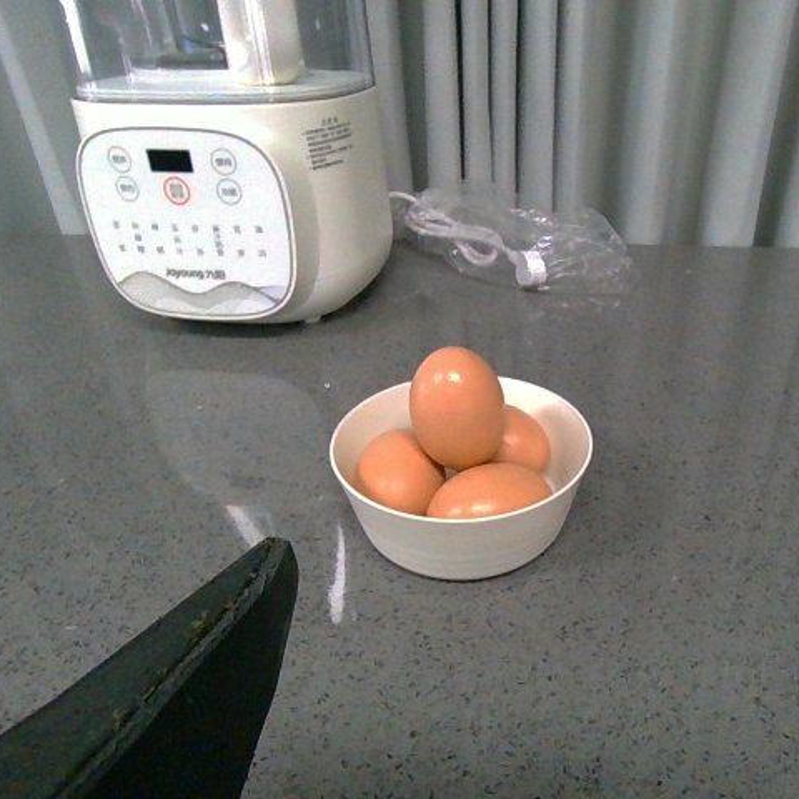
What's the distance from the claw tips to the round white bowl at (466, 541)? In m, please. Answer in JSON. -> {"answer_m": 0.168}
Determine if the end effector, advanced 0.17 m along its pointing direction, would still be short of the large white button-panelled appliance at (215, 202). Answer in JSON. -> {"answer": true}
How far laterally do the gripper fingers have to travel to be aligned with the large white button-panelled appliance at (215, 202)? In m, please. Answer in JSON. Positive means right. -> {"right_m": -0.198}
